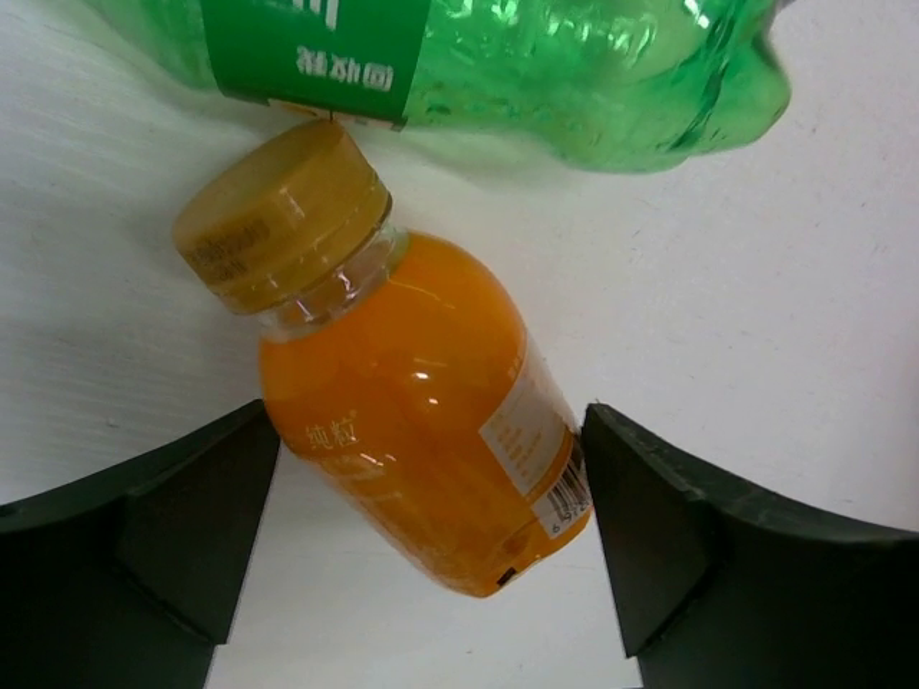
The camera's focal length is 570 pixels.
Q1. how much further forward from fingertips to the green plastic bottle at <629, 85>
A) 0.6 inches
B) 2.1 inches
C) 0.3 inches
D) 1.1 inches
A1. D

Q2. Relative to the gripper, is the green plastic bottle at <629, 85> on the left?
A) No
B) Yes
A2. A

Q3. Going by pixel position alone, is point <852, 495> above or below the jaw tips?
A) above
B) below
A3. B

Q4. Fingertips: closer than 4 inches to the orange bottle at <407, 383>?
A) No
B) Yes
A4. B

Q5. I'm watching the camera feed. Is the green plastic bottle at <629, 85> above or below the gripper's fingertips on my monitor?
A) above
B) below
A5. A

